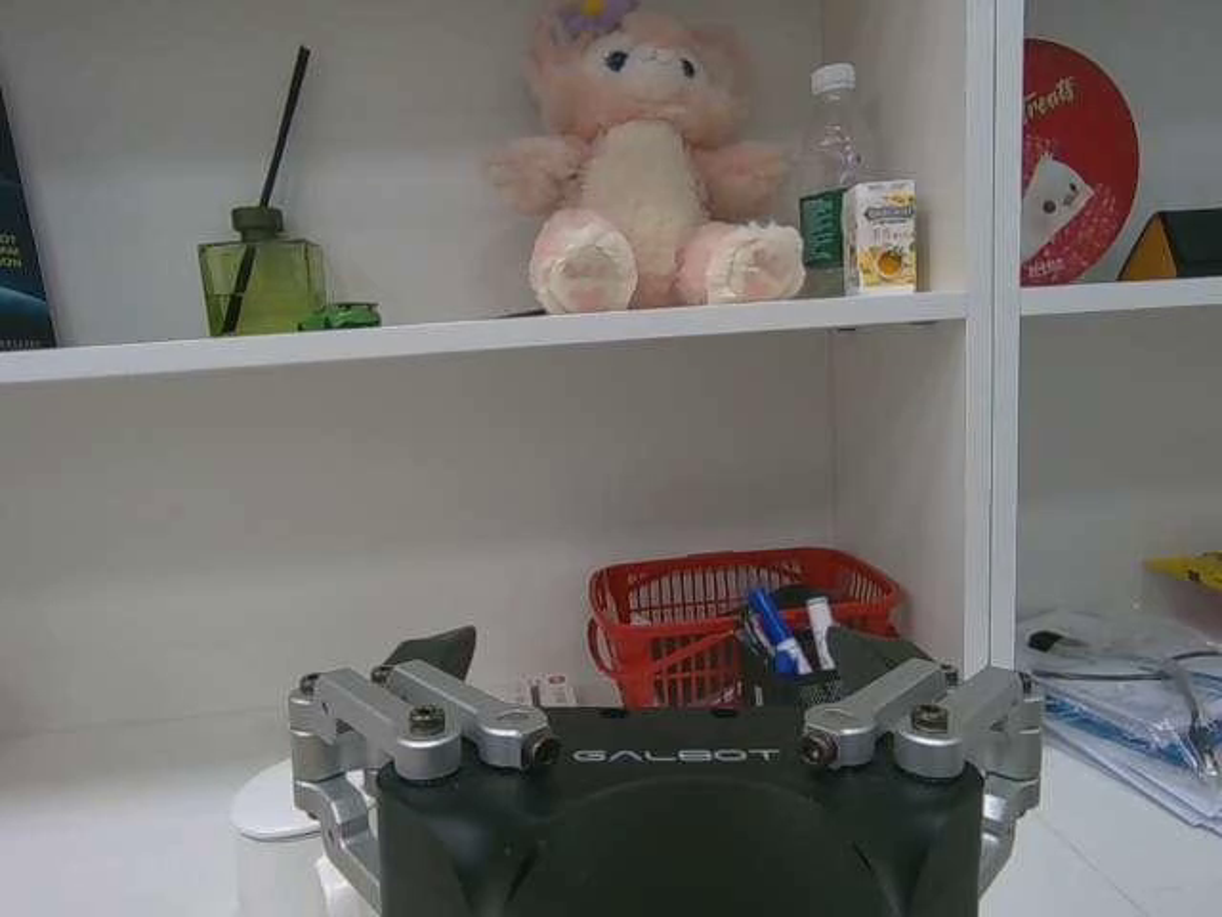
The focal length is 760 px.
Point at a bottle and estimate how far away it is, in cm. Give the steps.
Pixel: (264, 281)
Edges: (203, 276), (321, 263)
Size in the image = sqrt((321 - 203)^2 + (276 - 263)^2) = 119 px
Real size ≈ 9.6 cm
Depth = focal length * real size / size in the image = 760 * 9.6 / 119 = 61.3 cm
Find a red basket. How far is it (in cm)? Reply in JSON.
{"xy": [642, 635], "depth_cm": 56.6}
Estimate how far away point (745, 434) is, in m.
0.737
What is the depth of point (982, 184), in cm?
48.4
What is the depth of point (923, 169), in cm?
53.1
